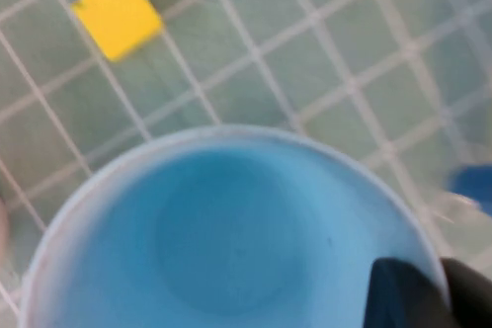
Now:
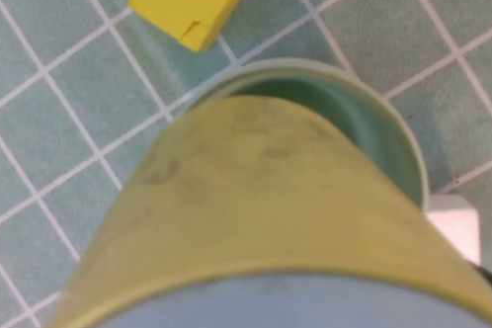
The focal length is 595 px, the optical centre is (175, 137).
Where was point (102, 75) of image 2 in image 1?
out of view
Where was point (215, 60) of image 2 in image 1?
out of view
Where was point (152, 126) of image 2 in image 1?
out of view
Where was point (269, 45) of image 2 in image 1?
out of view
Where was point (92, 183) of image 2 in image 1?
out of view
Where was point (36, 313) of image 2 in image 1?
out of view
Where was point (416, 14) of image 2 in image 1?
[52, 133]
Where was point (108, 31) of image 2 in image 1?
out of view
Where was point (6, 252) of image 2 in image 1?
out of view
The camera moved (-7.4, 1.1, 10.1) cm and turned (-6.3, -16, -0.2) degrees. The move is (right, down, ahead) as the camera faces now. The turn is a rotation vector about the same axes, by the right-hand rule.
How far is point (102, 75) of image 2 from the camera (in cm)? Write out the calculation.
Match in image 1: out of view, so can't triangulate
Depth by eye ≈ 28.3 cm
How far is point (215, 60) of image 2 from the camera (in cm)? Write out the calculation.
Match in image 1: out of view, so can't triangulate
Depth by eye ≈ 27.1 cm
